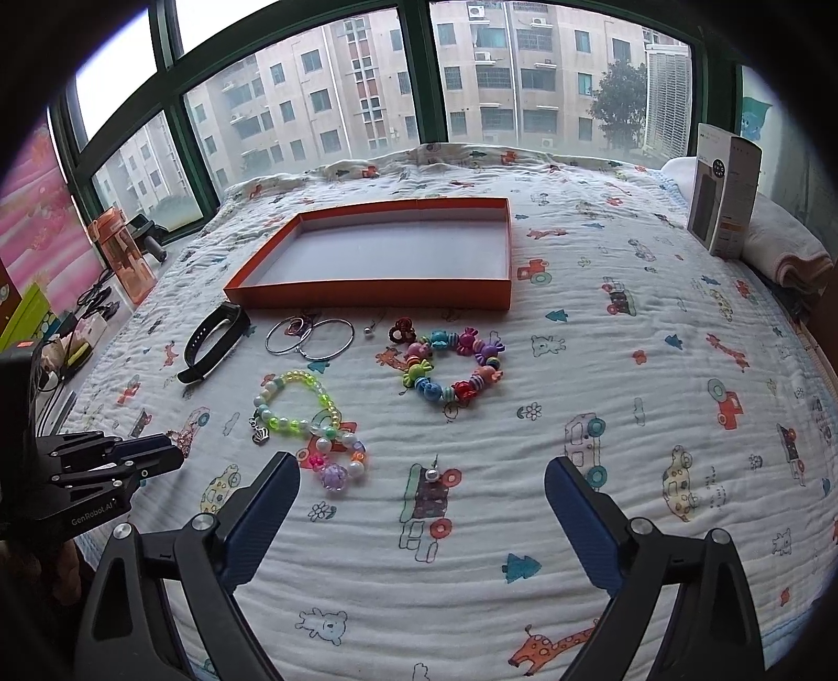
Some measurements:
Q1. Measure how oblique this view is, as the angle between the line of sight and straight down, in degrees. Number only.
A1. 47

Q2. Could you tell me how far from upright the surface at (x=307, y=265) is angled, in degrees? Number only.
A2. 89

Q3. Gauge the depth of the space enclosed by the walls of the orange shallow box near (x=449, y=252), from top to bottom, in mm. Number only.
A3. 27

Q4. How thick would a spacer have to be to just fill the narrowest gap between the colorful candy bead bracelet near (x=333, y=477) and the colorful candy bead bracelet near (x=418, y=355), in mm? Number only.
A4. 47

